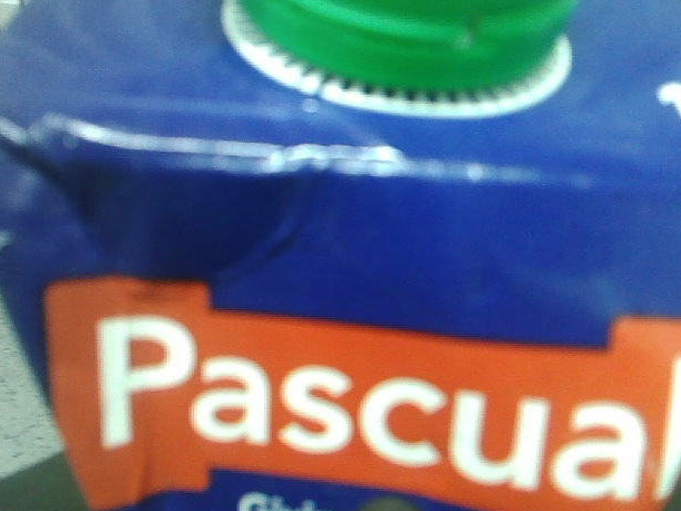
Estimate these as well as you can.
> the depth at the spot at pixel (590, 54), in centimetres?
3.7
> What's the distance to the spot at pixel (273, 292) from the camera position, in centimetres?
3.3
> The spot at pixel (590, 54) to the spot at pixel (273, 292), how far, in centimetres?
2.6
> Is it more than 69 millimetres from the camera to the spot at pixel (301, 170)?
No.
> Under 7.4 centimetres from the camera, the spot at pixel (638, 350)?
Yes.
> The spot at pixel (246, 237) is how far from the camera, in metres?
0.031
